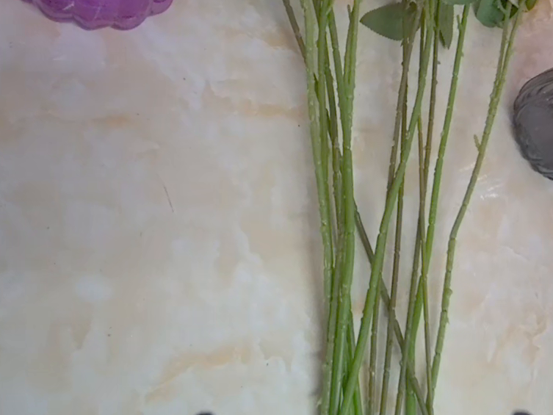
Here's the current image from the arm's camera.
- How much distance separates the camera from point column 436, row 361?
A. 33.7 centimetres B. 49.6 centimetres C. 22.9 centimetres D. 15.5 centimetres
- A
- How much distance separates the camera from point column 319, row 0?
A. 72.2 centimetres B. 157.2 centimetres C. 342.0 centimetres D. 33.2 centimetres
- D
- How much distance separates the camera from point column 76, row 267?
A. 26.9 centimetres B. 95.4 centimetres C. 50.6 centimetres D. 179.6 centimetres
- A
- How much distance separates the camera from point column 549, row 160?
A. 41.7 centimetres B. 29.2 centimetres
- A
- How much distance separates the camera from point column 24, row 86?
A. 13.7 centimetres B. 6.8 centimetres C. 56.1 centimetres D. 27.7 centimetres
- D
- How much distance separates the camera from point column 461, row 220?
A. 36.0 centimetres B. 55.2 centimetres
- A
